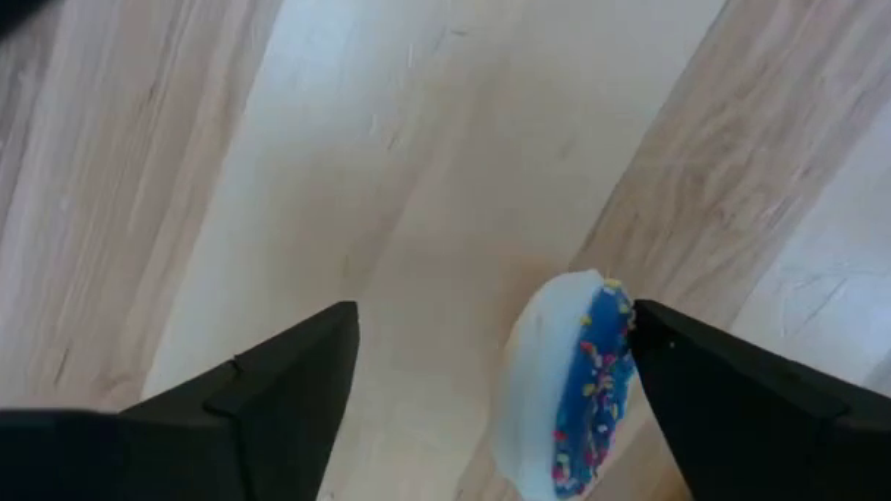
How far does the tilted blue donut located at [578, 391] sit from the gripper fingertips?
Approx. 0.9 inches
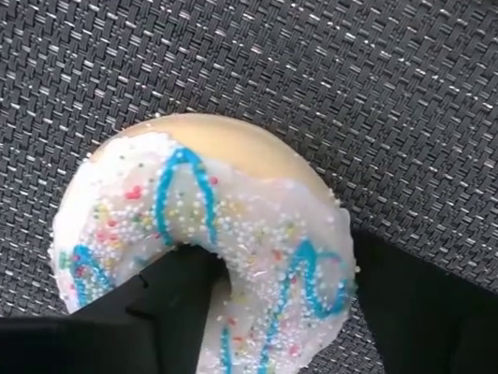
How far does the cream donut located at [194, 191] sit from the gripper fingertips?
Approx. 1.5 inches
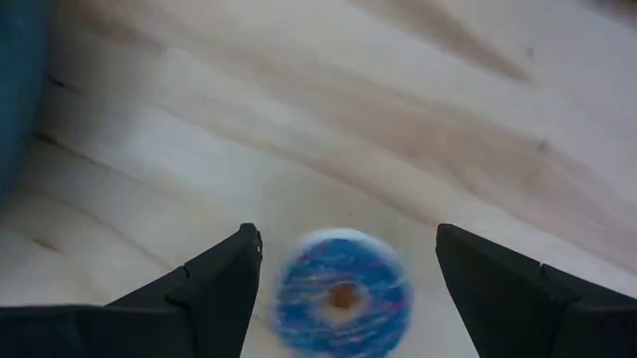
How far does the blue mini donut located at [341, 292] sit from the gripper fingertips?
Approx. 0.7 inches
